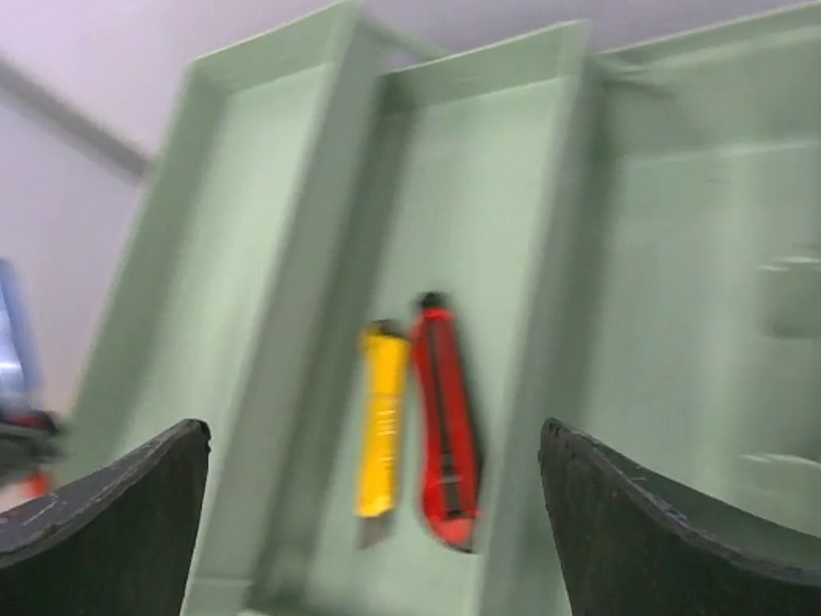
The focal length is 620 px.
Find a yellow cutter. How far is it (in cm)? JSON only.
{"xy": [381, 419], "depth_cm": 38.2}
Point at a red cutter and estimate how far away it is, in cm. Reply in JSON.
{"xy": [447, 425], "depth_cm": 34.8}
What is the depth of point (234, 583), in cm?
32.3
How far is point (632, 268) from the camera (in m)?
0.464
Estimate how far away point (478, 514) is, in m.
0.324
